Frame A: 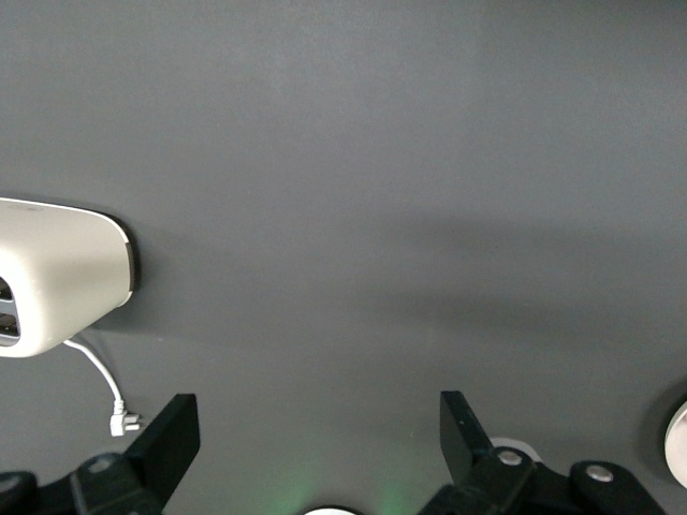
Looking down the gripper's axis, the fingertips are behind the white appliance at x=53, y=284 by 26 centimetres.
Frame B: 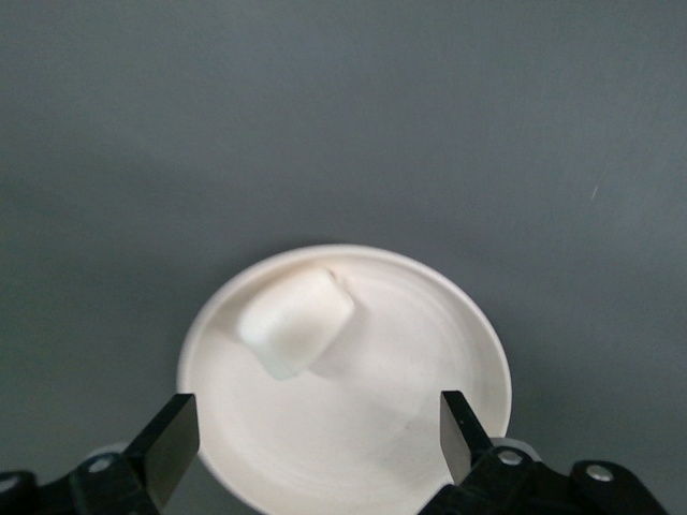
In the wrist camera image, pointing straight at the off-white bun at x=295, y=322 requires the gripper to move up.
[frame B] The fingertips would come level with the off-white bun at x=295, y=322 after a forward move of 9 centimetres.
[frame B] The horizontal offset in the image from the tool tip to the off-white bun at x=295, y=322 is 2 centimetres left.
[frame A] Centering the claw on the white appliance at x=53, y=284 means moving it 29 centimetres left and 2 centimetres up.
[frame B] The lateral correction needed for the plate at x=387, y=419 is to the right.
